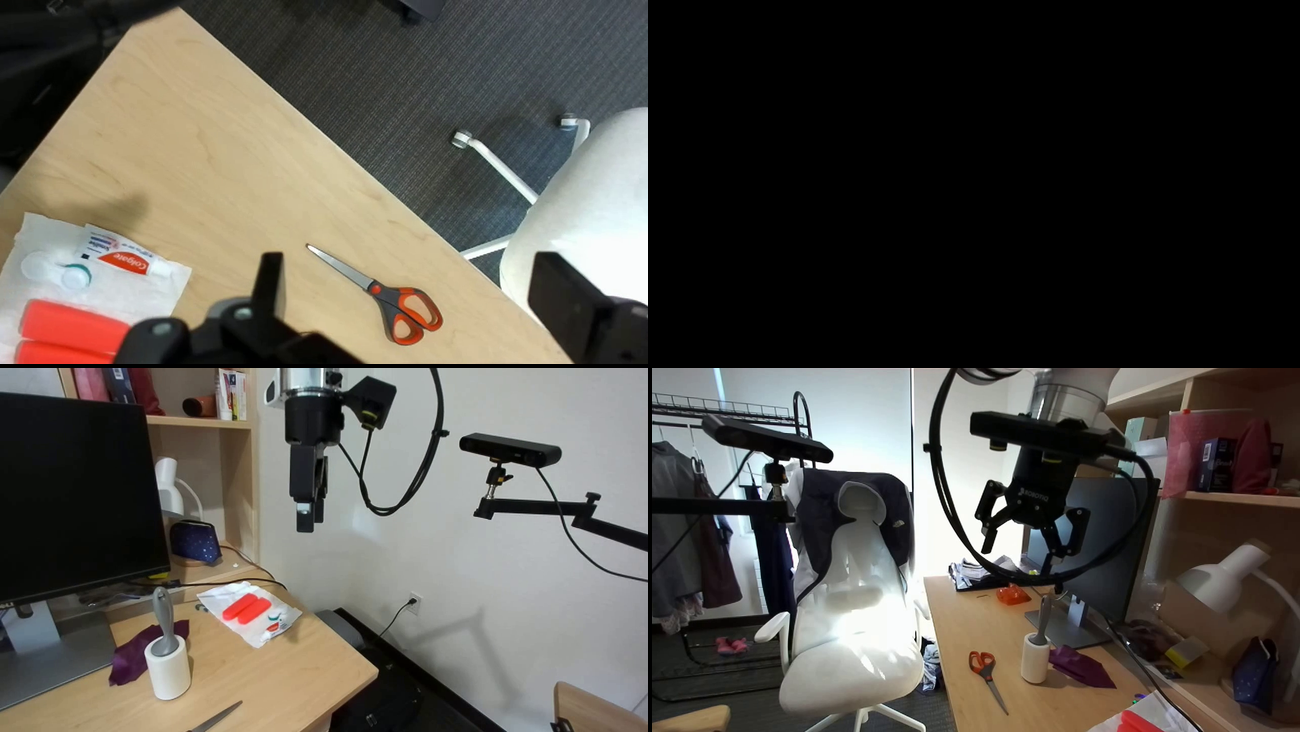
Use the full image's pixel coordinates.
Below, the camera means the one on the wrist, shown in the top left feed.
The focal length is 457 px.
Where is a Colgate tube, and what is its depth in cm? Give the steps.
Pixel: (126, 257)
Endpoints: (122, 269), (130, 240)
Span in the image = sqrt((130 - 122)**2 + (269 - 240)**2) = 30 px
True span ~ 3.2 cm
Distance = focal length * true span / span in the image = 457 * 3.2 / 30 = 48.7 cm
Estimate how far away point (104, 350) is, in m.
0.506
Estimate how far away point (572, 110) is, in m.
1.425
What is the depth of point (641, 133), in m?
0.957
